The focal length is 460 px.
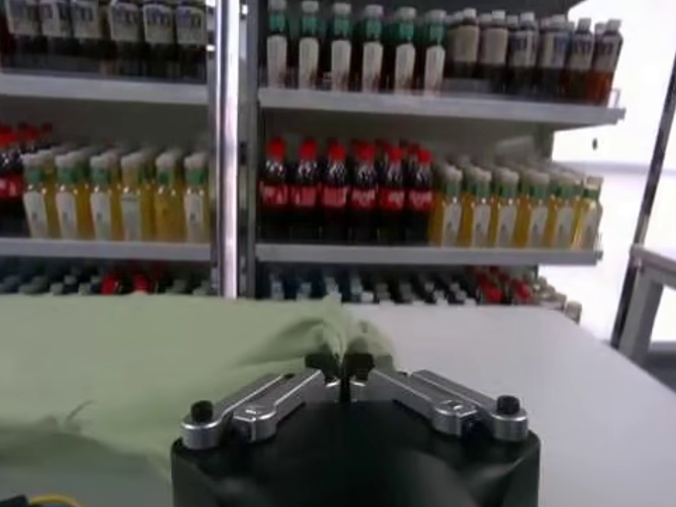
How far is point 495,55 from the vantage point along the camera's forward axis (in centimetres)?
109.5

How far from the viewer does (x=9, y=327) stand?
0.482m

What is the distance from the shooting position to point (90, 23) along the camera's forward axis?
0.989m

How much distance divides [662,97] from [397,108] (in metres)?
1.174

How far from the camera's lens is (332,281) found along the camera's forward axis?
1276mm

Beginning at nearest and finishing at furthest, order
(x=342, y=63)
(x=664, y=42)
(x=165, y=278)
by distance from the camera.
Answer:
(x=342, y=63)
(x=165, y=278)
(x=664, y=42)

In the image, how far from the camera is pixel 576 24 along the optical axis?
111.3 cm

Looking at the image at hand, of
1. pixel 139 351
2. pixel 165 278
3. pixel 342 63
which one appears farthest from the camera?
pixel 165 278

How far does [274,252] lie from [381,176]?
0.317 meters

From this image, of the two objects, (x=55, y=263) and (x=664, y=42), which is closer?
(x=55, y=263)

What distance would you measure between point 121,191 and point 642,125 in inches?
68.53

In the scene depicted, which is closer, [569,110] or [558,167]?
[569,110]

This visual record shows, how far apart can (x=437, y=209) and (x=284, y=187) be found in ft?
1.252

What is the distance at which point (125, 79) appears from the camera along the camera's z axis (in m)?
1.024

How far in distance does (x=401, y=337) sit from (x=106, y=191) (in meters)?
0.844

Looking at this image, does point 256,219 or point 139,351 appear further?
point 256,219

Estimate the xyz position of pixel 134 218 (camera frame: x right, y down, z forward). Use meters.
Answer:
(-0.481, -0.083, 1.072)

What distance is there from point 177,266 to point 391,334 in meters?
0.926

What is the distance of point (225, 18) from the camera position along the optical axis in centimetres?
88.3

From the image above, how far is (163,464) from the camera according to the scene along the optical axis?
316mm

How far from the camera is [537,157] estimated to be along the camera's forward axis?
58.96 inches

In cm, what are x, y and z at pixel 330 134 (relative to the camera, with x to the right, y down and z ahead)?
(-2.2, -35.8, 138.6)

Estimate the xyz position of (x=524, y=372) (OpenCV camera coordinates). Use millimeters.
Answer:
(189, 121, 469)
